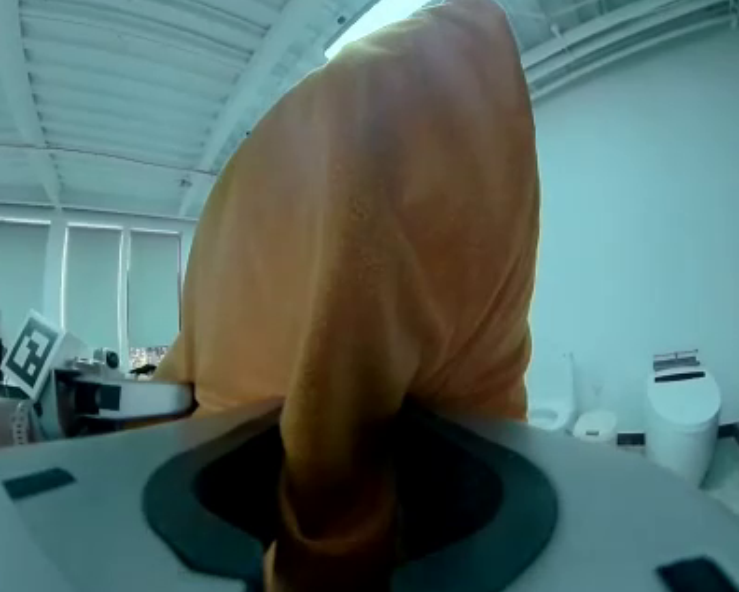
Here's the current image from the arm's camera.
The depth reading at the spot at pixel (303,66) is 5.1 ft.
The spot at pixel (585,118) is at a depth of 4.7 ft.
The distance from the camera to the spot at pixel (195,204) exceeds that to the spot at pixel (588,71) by 6.2 ft.
